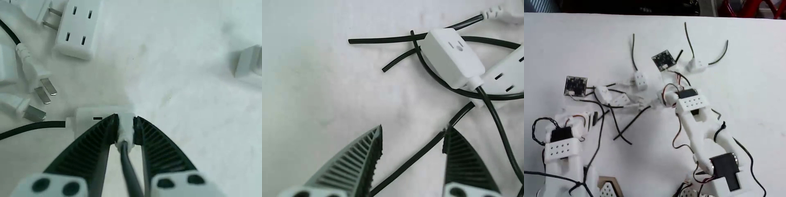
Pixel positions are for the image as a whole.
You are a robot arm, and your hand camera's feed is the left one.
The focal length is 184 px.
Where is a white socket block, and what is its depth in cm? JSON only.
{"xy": [92, 120], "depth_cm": 15.1}
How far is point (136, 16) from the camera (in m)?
0.163
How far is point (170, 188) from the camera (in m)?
0.073
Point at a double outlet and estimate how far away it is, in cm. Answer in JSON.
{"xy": [79, 26], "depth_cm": 13.5}
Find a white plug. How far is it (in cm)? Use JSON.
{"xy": [125, 130], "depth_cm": 12.3}
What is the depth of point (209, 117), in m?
0.167
